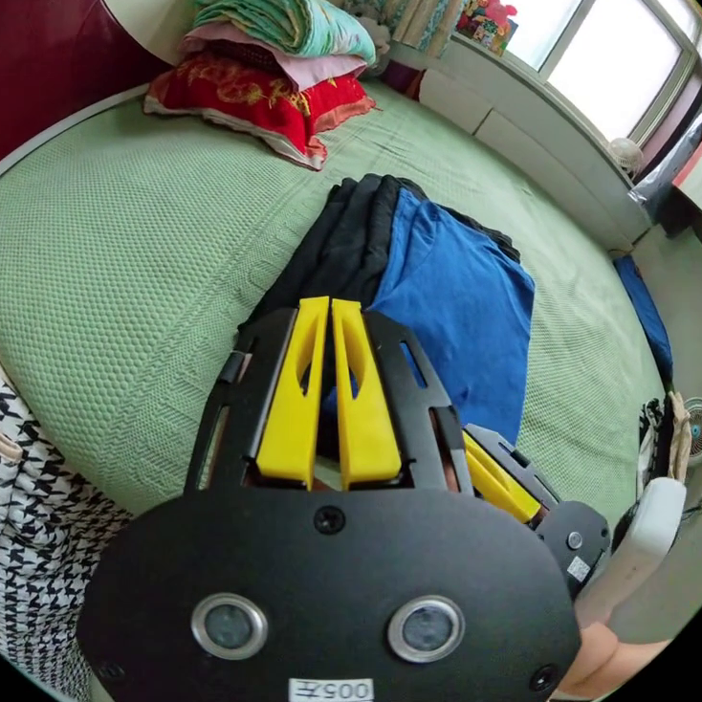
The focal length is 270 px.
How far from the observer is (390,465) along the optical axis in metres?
0.069

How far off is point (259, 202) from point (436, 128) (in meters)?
1.097

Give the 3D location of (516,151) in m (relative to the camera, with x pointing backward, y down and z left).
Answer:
(-1.146, -1.145, -1.029)

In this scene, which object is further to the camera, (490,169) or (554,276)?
(490,169)

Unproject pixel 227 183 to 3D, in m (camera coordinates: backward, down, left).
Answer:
(-0.330, -0.252, 0.188)

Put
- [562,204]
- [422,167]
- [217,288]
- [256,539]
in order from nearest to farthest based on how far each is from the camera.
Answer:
[256,539]
[217,288]
[422,167]
[562,204]

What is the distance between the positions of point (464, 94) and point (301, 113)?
1.313 m

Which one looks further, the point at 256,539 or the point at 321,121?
the point at 321,121

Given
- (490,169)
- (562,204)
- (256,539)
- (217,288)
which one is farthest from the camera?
(562,204)

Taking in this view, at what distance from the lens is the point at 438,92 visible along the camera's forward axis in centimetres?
100.9

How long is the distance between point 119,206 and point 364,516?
0.433 metres

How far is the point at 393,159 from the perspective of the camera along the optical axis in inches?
22.53

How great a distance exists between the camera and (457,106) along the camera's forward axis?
1047 millimetres

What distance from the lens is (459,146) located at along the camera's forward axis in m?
0.888

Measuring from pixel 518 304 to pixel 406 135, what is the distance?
2.405 feet

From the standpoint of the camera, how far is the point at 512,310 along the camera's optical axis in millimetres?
351

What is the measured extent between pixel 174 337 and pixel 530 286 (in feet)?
1.613

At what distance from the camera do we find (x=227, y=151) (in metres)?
0.365

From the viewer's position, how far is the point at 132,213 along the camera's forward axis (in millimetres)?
248

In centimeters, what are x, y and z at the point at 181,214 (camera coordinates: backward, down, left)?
(-27.7, -17.3, 22.2)

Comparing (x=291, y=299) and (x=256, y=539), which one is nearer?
(x=256, y=539)

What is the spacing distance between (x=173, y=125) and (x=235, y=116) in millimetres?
138

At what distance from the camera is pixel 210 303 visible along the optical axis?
0.257 meters
